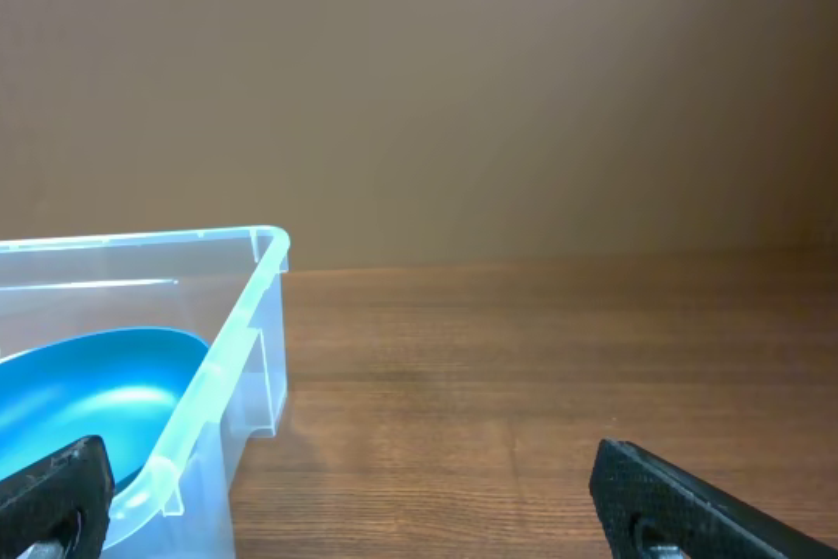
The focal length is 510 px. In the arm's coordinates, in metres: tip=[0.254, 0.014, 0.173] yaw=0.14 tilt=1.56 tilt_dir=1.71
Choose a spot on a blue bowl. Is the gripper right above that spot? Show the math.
Blue bowl: at (98, 385)
Where the gripper would land: below the image
Offset right in the image ≈ -0.212 m
Offset up in the image ≈ 0.233 m
Image right, in the arm's axes = (cos(yaw), sin(yaw)) = (cos(0.14), sin(0.14)) = (0.990, 0.140)
Image up, in the arm's axes = (-sin(yaw), cos(yaw)) = (-0.140, 0.990)
Move = offset right · image right + offset up · image up = -0.212 · (0.990, 0.140) + 0.233 · (-0.140, 0.990) = (-0.242, 0.201) m
Goal = tip + move = (0.254, 0.014) + (-0.242, 0.201) = (0.012, 0.215) m
Length of the move = √((-0.242)² + 0.201²) = 0.315 m
Lined up (within 0.02 m)? 0.315 ≥ 0.02, so no
